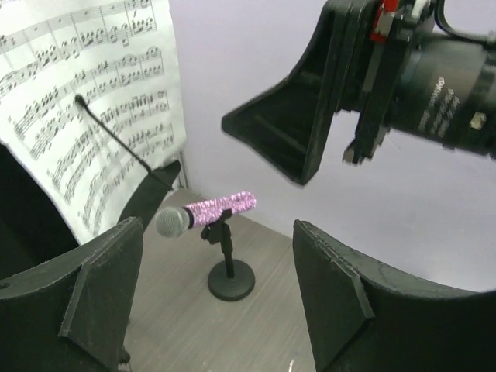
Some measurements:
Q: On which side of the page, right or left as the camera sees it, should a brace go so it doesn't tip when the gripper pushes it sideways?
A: left
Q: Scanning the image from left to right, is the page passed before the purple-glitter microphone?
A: yes
